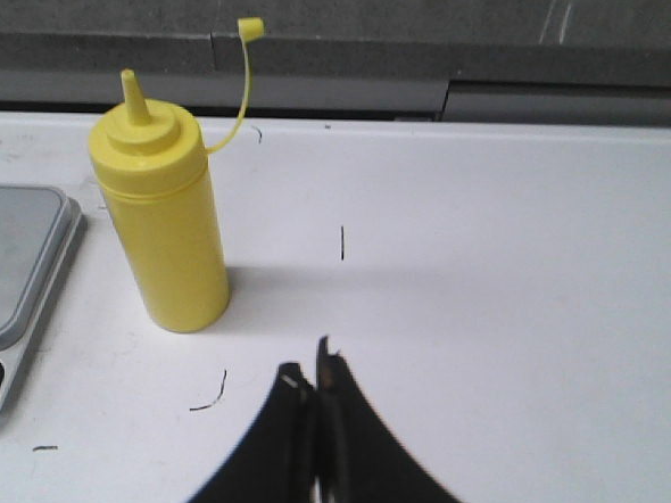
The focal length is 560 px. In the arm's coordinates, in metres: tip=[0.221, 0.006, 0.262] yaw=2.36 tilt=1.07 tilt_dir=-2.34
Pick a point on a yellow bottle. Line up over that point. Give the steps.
Yellow bottle: at (149, 154)
Going straight down, the gripper lands: below the picture
Offset right in the picture ≈ -0.086 m
Offset up in the picture ≈ 0.177 m
Picture right, in the arm's axes = (cos(yaw), sin(yaw)) = (cos(2.36), sin(2.36)) = (-0.710, 0.704)
Picture up, in the arm's axes = (-sin(yaw), cos(yaw)) = (-0.704, -0.710)
Move = offset right * picture right + offset up * picture up = -0.086 * (-0.710, 0.704) + 0.177 * (-0.704, -0.710) = (-0.064, -0.186) m
Goal = tip + move = (0.221, 0.006) + (-0.064, -0.186) = (0.157, -0.180) m
Distance to move = sqrt((-0.064)^2 + (-0.186)^2) = 0.197 m
Already lined up (within 0.02 m)? 0.197 >= 0.02, so no
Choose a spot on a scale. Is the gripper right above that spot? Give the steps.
Scale: at (13, 237)
Going straight down, the gripper lands: below the picture
Offset right in the picture ≈ -0.226 m
Offset up in the picture ≈ 0.232 m
Picture right, in the arm's axes = (cos(yaw), sin(yaw)) = (cos(2.36), sin(2.36)) = (-0.710, 0.704)
Picture up, in the arm's axes = (-sin(yaw), cos(yaw)) = (-0.704, -0.710)
Move = offset right * picture right + offset up * picture up = -0.226 * (-0.710, 0.704) + 0.232 * (-0.704, -0.710) = (-0.003, -0.324) m
Goal = tip + move = (0.221, 0.006) + (-0.003, -0.324) = (0.218, -0.318) m
Distance to move = sqrt((-0.003)^2 + (-0.324)^2) = 0.324 m
Lined up (within 0.02 m)? 0.324 >= 0.02, so no
